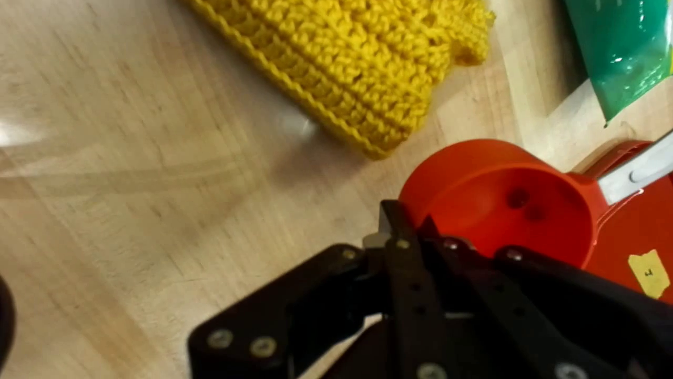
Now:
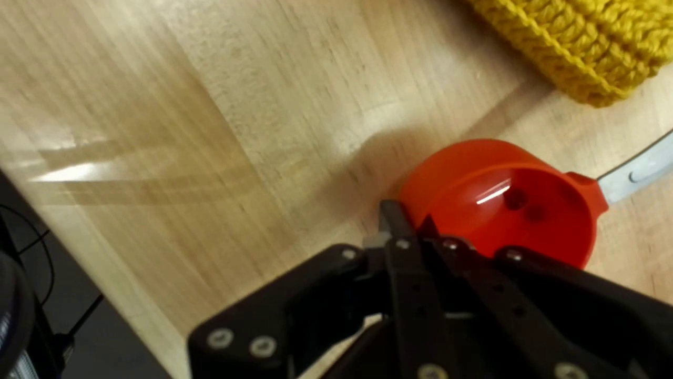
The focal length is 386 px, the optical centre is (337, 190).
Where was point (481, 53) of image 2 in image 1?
[282, 101]
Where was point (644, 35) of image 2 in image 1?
[391, 106]
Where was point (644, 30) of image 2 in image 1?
[390, 103]
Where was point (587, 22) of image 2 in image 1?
[341, 91]
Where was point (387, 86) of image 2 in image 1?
[187, 126]
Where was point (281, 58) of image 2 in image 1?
[67, 95]
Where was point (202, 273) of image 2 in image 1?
out of view
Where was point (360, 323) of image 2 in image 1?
on the gripper
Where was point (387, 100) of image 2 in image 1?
[188, 140]
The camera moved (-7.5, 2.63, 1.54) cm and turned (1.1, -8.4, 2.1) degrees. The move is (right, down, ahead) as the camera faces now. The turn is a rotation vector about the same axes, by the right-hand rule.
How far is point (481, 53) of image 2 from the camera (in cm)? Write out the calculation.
Match in image 1: (282, 101)
Lens distortion: small
Corrected for the turn = (282, 101) rotated by (-1.1, 8.4, -2.1) degrees = (336, 111)
Parallax in x = 336 - 481 = -145 px
Pixels from centre = 336 - 337 = -1 px
Depth = (focal length · move right - pixels from centre · move ahead) / parallax = (386 · (-7.5) - (-1) · 1.54) / (-145) = (-2895 - (-1.54)) / (-145) = -2893.46 / (-145) = 20.0 cm
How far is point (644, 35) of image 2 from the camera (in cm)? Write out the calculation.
Match in image 1: (391, 106)
Lens distortion: small
Corrected for the turn = (391, 106) rotated by (-1.1, 8.4, -2.1) degrees = (447, 108)
Parallax in x = 447 - 644 = -197 px
Pixels from centre = 447 - 337 = 110 px
Depth = (focal length · move right - pixels from centre · move ahead) / parallax = (386 · (-7.5) - 110 · 1.54) / (-197) = (-2895 - 169.4) / (-197) = -3064.4 / (-197) = 15.6 cm
